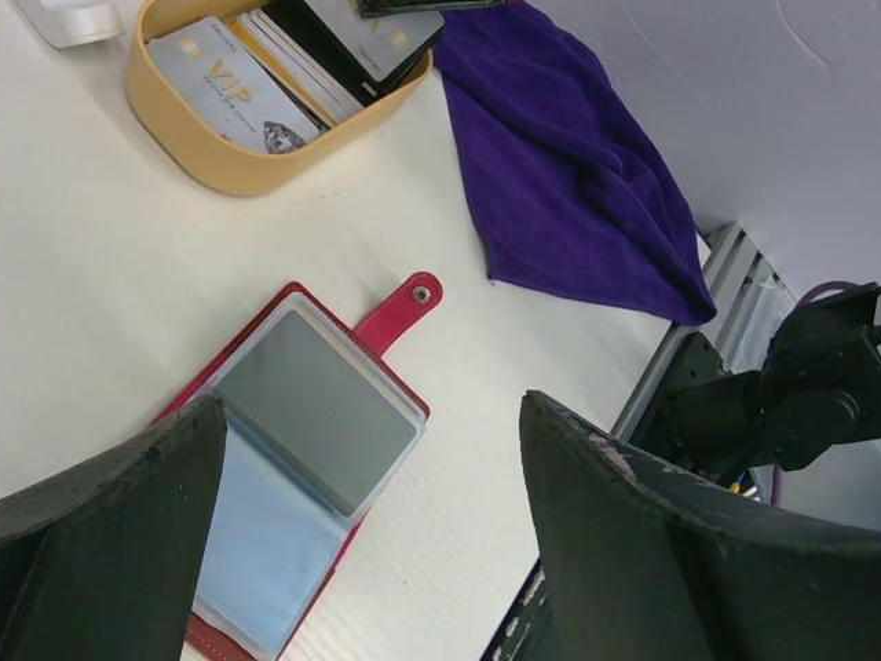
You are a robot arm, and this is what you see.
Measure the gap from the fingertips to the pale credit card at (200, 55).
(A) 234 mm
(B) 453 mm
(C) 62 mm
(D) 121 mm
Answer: A
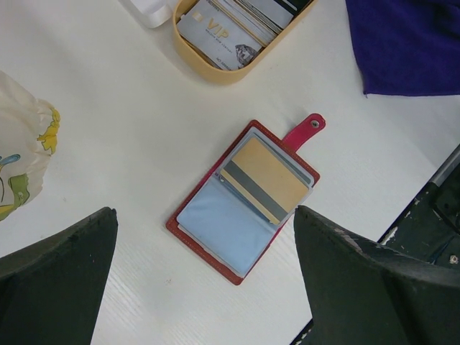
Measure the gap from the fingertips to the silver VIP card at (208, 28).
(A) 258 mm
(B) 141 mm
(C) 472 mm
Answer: A
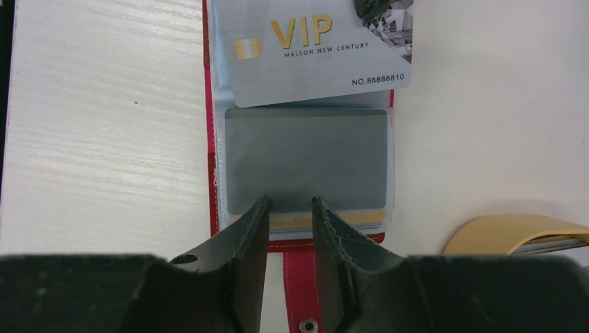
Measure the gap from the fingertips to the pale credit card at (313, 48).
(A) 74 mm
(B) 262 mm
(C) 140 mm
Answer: A
